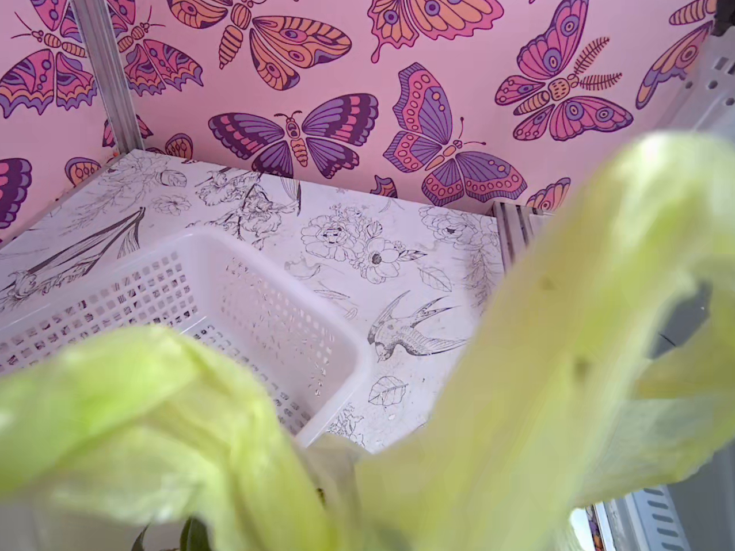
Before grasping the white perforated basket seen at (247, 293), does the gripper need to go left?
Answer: Yes.
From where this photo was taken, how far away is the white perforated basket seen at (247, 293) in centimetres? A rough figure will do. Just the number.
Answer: 43
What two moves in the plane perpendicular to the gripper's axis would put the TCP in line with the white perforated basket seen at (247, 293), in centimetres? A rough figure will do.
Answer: left by 13, down by 14
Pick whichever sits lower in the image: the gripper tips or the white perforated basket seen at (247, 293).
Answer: The gripper tips.
